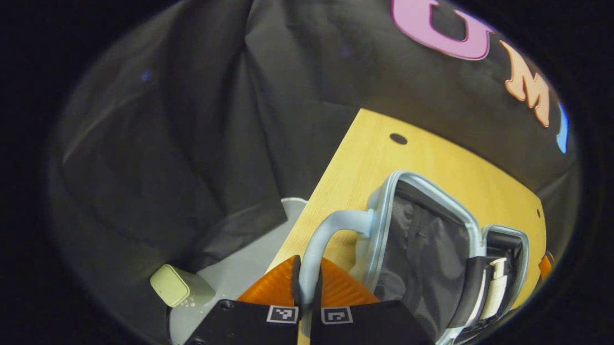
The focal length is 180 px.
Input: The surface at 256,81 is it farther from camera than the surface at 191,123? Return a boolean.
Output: True
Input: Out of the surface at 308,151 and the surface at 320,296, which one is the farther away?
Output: Between the surface at 308,151 and the surface at 320,296, the more distant from the lens is the surface at 308,151.
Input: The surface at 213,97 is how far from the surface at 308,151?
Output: The Euclidean distance from the surface at 308,151 to the surface at 213,97 measures 44.1 centimeters.
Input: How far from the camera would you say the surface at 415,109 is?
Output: The distance between the lens and the surface at 415,109 is 45.7 centimeters.
